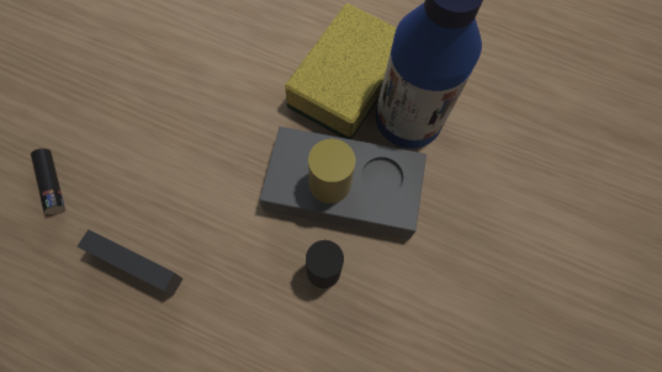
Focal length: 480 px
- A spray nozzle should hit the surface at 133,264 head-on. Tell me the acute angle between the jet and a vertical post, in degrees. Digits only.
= 0
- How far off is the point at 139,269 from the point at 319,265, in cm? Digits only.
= 12.3
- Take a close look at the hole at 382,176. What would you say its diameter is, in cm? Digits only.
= 3.0
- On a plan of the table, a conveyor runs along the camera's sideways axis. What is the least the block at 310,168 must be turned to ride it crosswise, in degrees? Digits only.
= 84
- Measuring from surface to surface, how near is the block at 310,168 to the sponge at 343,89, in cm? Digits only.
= 0.9
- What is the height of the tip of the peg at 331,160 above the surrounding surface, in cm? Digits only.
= 4.1
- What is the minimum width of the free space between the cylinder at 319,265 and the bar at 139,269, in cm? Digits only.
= 8.9
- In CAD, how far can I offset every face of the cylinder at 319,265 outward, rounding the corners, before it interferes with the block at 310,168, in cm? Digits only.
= 2.4
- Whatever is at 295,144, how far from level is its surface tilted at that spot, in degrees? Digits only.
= 0
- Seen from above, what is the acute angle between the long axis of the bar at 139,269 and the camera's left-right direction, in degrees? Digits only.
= 25
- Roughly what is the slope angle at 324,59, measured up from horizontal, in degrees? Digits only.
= 0
